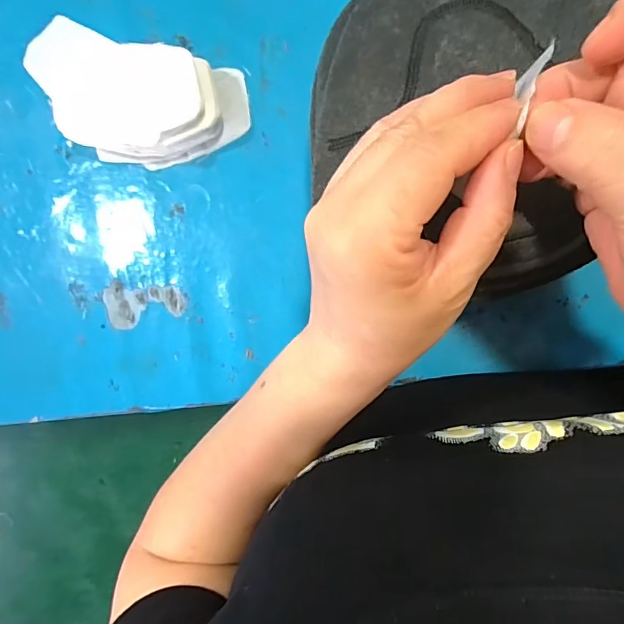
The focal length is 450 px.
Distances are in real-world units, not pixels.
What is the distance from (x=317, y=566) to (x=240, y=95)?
303mm

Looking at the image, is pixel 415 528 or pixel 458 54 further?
pixel 458 54

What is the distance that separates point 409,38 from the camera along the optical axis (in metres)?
0.25

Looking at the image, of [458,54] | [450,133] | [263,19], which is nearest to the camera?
[450,133]

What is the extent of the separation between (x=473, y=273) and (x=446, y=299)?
0.045 ft

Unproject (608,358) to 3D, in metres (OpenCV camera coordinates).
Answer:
(0.207, 0.033, 0.298)

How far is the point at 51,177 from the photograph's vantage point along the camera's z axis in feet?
1.19

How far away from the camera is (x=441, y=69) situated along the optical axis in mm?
248

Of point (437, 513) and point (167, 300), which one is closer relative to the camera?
point (437, 513)

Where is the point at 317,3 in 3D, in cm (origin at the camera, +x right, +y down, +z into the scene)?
(0.5, -20.6, 32.6)

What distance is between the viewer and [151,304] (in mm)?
353

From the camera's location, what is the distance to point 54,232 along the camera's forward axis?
1.191 ft

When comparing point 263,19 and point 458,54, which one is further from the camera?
point 263,19

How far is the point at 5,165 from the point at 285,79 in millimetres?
219

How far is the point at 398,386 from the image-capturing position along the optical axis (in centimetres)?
32.4

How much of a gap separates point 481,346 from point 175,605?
0.804ft

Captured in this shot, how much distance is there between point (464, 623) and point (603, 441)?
0.10 m

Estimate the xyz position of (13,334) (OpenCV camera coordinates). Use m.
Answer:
(-0.233, 0.020, 0.373)

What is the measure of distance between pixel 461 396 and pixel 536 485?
0.425 ft

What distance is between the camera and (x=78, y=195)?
36.1 centimetres

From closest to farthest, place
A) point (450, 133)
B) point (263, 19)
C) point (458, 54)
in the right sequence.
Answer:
1. point (450, 133)
2. point (458, 54)
3. point (263, 19)

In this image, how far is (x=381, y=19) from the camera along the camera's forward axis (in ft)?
0.84

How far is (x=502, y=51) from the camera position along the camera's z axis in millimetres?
242
